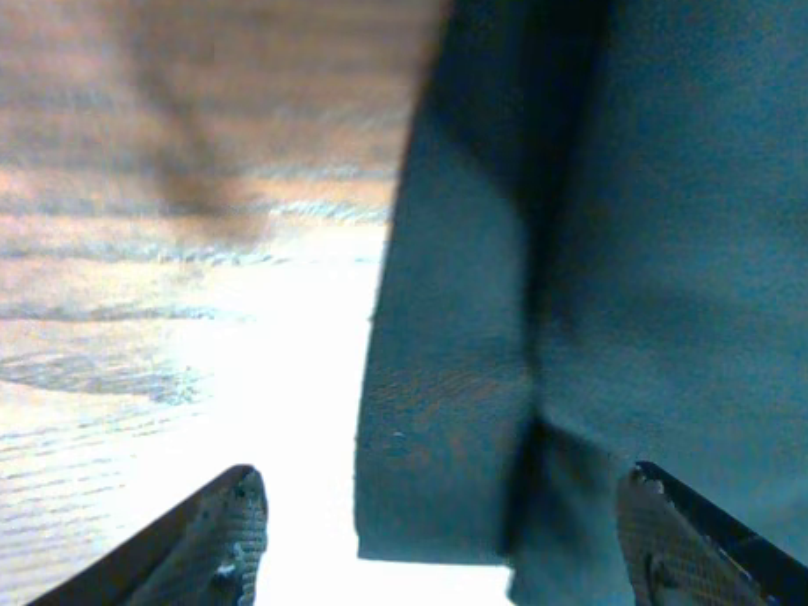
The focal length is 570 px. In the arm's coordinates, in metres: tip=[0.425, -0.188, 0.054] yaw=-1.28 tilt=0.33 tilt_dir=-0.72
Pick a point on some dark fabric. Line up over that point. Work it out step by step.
Dark fabric: at (691, 290)
Where the gripper would land: (375, 354)
Gap right in the image ≈ 0.083 m
Gap up in the image ≈ 0.017 m
Image right, in the arm's axes = (cos(yaw), sin(yaw)) = (cos(-1.28), sin(-1.28)) = (0.287, -0.958)
Image up, in the arm's axes = (-sin(yaw), cos(yaw)) = (0.958, 0.287)
Move = gap right × image right + gap up × image up = 0.083 × (0.287, -0.958) + 0.017 × (0.958, 0.287) = (0.040, -0.075) m
New position = tip + move = (0.425, -0.188) + (0.040, -0.075) = (0.465, -0.263) m
Distance to move = √(0.040² + (-0.075)²) = 0.085 m
Lined up already (within 0.02 m)? 0.085 ≥ 0.02, so no
